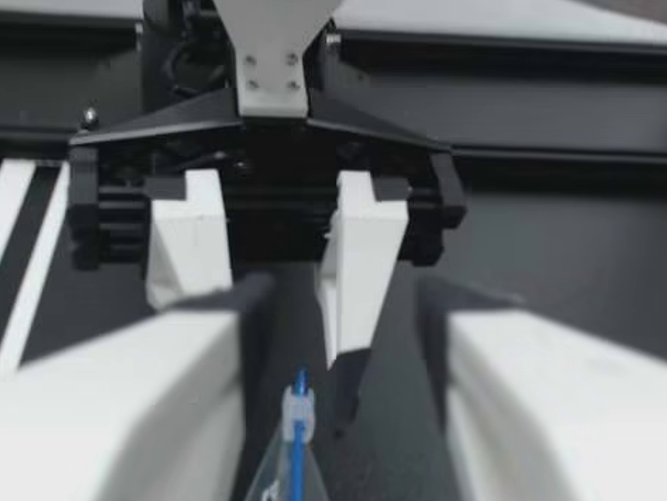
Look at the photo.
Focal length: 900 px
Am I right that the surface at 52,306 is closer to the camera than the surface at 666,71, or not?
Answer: Yes
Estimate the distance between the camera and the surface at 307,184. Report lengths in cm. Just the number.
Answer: 28.9
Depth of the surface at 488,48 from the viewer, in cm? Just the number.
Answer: 73.8
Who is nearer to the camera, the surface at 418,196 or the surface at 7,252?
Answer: surface at 418,196
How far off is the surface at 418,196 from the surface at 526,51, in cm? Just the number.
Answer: 49.5
